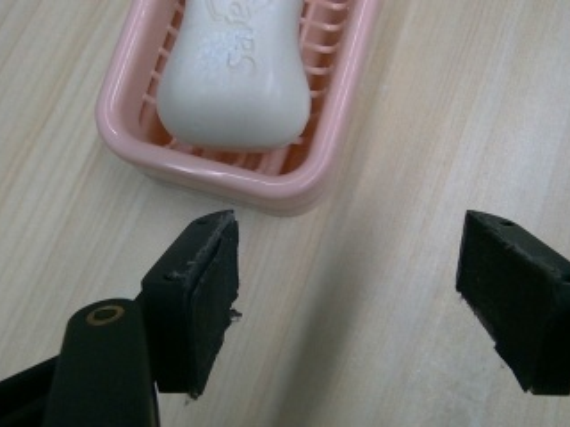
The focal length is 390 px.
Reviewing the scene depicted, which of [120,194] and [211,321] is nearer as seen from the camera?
[211,321]

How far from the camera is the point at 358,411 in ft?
0.486

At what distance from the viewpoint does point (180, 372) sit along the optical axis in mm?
72

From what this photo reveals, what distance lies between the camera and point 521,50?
16.2 cm

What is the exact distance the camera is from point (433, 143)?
0.524ft

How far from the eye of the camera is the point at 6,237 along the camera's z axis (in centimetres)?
16.8

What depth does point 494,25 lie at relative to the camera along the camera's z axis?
165 millimetres

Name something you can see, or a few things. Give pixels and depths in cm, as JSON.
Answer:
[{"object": "dish", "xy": [232, 178], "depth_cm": 13.1}]

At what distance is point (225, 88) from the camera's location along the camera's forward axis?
0.119 m

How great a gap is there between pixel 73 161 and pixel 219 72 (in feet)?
0.290

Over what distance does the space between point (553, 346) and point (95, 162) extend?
170 millimetres

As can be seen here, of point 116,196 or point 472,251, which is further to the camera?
point 116,196

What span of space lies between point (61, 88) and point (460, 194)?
17.7 centimetres

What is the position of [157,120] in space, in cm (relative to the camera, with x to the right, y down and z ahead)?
(-4.9, -3.6, 15.3)

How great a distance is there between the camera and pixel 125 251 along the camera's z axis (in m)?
0.163

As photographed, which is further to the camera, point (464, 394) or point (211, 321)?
point (464, 394)

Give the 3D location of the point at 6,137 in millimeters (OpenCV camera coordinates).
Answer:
(-118, -32, 174)

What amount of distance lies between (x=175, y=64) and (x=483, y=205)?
0.128 m
